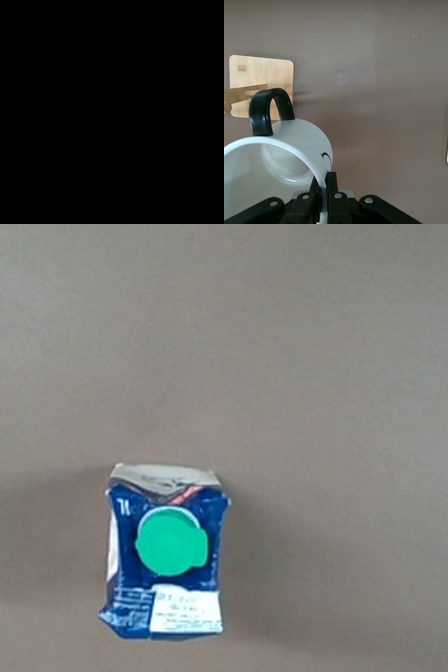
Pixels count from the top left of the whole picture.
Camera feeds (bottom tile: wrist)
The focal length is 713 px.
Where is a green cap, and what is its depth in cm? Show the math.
Location: (168, 544)
Edge pixels: (135, 542), (208, 542)
Apparent span = 208 - 135 = 73 px
Real span ≈ 3.5 cm
Distance = focal length · real span / apparent span = 713 · 3.5 / 73 = 34.2 cm
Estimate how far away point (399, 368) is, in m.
0.528
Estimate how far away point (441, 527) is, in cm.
54.6
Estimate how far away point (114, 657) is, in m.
0.559
